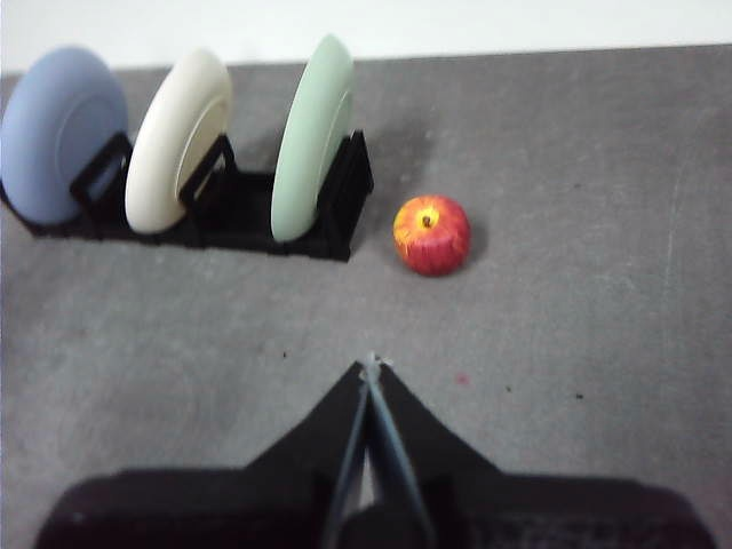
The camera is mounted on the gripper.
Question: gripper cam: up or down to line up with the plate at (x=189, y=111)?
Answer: Go up.

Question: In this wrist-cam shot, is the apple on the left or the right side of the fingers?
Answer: Right, that's it.

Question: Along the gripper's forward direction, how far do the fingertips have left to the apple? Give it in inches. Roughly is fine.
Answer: 13 inches forward.

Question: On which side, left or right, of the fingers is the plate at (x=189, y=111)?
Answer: From what I can see, left.

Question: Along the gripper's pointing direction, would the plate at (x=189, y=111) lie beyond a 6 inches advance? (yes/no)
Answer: Yes.

